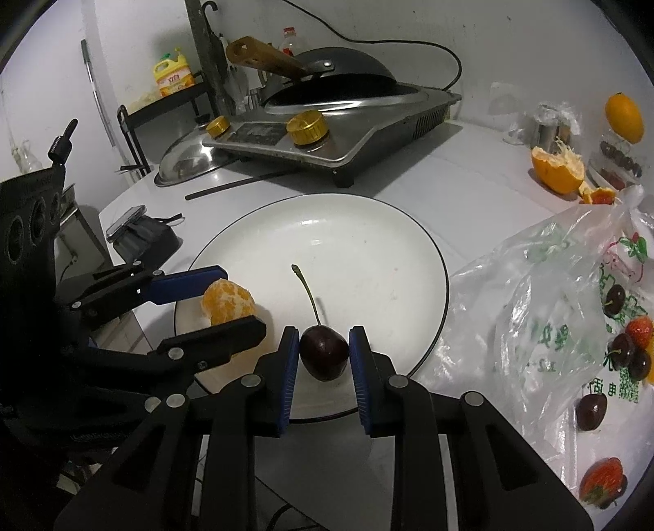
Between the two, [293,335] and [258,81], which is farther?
[258,81]

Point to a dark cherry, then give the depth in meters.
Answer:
(324, 352), 0.115 meters

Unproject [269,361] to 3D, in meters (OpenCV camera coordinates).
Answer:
(-0.021, 0.038, 0.093)

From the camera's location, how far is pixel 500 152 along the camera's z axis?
1.088 feet

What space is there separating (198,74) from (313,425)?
45.11 inches

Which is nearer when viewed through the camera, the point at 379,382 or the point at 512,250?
the point at 379,382

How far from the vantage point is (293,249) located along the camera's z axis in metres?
0.213

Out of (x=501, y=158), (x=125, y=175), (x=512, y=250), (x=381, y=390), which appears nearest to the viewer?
(x=381, y=390)

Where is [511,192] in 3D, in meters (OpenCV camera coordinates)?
(0.238, -0.094, 0.245)

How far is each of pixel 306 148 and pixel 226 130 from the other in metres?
0.217

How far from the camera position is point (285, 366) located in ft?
0.294

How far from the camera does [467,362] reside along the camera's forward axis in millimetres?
126

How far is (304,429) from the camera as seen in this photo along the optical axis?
0.121m

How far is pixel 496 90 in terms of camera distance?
35.5 centimetres

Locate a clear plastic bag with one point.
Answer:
[572, 311]

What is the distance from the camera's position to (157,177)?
494 mm

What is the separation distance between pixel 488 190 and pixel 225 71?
1.011 m

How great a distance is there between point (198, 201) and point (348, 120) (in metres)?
0.245

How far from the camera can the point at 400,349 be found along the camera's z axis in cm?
13.3
